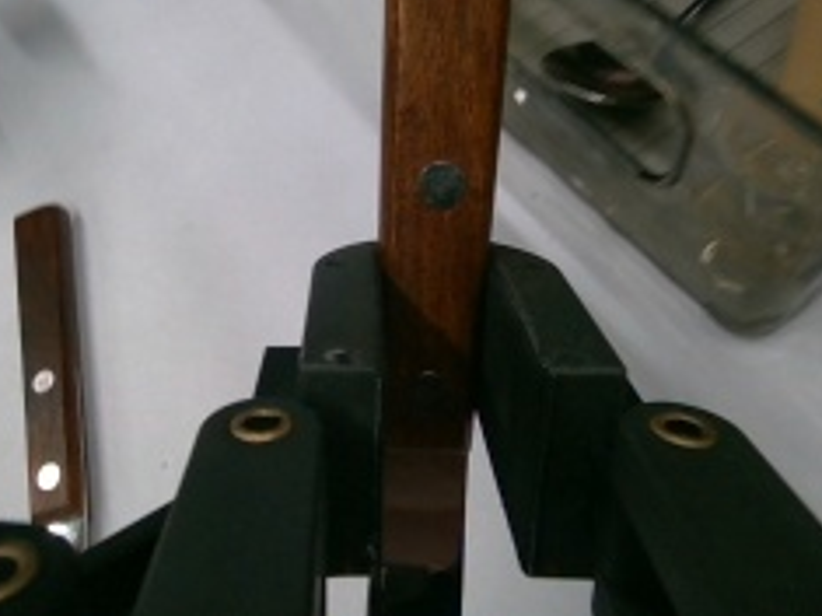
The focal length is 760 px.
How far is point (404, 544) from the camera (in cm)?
9.2
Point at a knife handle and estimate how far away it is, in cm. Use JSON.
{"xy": [40, 229], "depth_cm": 23.2}
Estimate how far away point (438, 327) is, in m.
0.090
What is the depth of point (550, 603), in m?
0.165
